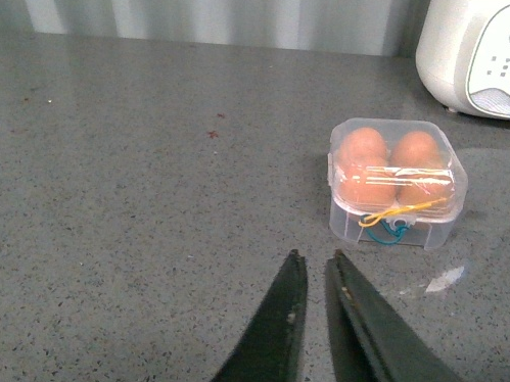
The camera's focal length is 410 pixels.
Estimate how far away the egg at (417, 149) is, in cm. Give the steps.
Real span ≈ 3.4 cm
Edges: (393, 149), (438, 149)
Apparent span = 438 - 393 = 45 px
Depth = focal length × real span / apparent span = 410 × 3.4 / 45 = 31.0 cm
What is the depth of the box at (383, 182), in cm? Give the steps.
Real span ≈ 9.9 cm
Edges: (328, 180), (466, 187)
Apparent span = √((466 - 328)² + (187 - 180)²) = 138 px
Depth = focal length × real span / apparent span = 410 × 9.9 / 138 = 29.4 cm
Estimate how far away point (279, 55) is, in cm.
70.1
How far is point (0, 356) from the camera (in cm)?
22.6
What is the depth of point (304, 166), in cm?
40.5
